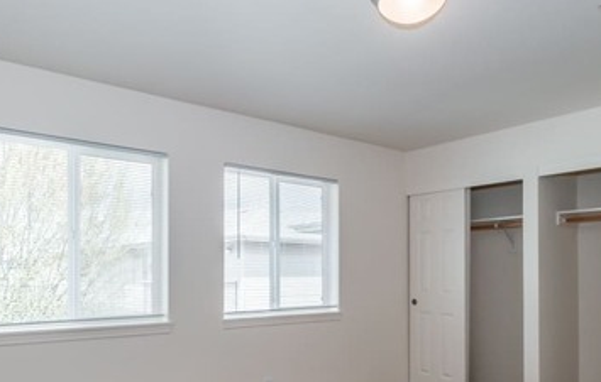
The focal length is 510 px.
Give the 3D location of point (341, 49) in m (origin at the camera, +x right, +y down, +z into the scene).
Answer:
(0.22, -0.77, 2.96)

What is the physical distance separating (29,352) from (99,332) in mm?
421

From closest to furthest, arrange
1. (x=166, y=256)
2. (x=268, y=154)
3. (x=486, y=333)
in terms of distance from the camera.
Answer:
1. (x=166, y=256)
2. (x=268, y=154)
3. (x=486, y=333)

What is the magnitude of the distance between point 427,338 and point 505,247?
1.20 metres

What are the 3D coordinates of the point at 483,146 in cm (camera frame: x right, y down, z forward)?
(165, -38, 473)

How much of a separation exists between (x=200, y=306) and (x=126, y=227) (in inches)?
31.4

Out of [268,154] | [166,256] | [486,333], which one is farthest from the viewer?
[486,333]

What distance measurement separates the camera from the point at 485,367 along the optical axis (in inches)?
202

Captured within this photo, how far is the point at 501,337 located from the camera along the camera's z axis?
5035mm

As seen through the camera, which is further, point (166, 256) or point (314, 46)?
point (166, 256)

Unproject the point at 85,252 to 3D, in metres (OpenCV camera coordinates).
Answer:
(-1.43, 0.42, 3.30)

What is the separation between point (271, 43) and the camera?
2.87 m

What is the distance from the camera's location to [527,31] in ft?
9.09

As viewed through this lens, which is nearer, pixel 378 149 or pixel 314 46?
pixel 314 46

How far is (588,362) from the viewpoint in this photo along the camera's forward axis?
14.6 ft

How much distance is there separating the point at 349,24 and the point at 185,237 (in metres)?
1.90

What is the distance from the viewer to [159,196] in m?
3.68

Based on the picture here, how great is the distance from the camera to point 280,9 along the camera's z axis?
252 cm

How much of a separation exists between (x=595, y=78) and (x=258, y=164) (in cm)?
242

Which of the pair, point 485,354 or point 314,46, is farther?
point 485,354

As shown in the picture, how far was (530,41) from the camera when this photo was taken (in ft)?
9.47

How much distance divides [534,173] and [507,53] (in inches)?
65.4

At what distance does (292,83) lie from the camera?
3.47m
